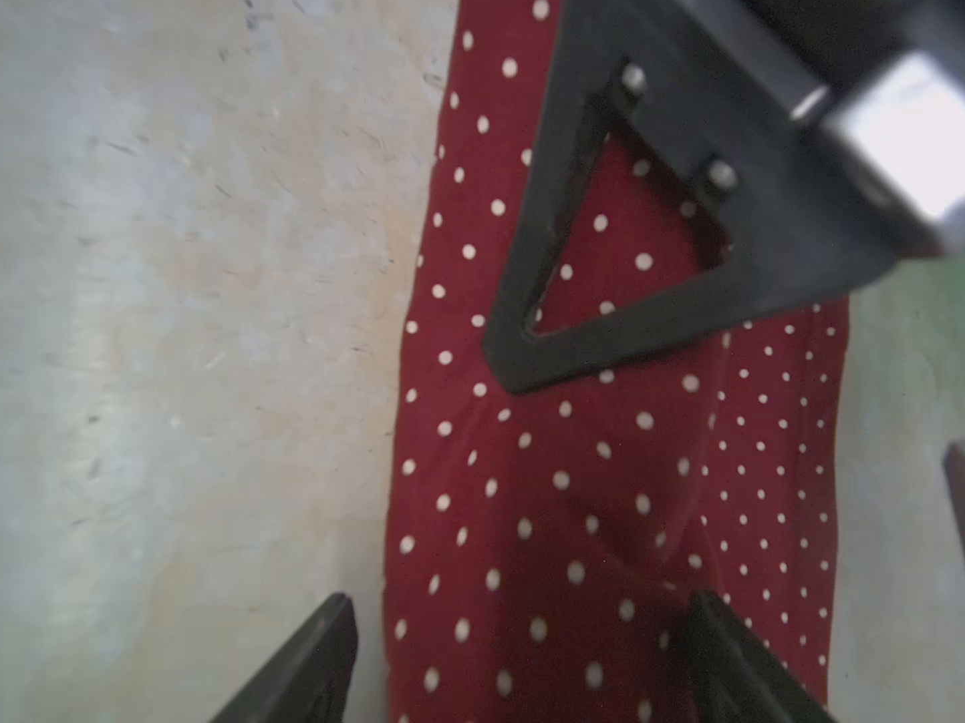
To bring the jaws onto the fabric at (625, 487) vertically in the wrist view, the gripper should travel 1.6 cm up.
The left/right displacement of the fabric relative to the tool tip is 2.0 cm to the right.
Looking down the gripper's axis, the fingertips are behind the fabric by 1.1 cm.
